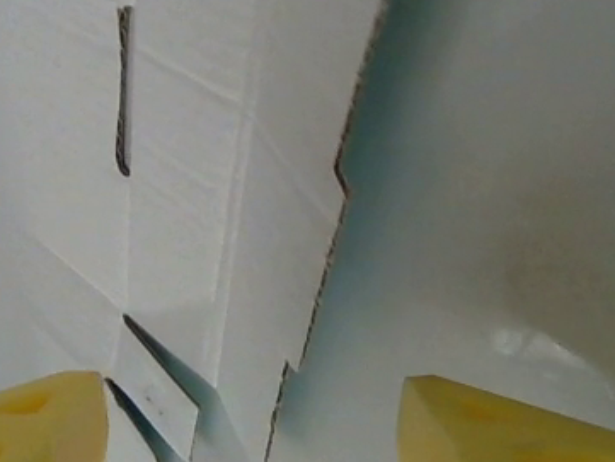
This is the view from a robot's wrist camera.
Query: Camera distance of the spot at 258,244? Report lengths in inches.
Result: 5.1 in
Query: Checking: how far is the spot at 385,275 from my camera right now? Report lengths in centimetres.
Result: 11.3 cm
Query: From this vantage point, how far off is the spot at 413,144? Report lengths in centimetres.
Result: 9.8 cm
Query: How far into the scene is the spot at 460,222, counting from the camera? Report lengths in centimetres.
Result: 9.9 cm
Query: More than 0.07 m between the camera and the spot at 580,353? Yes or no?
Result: Yes
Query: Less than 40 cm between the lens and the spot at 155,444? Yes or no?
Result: Yes
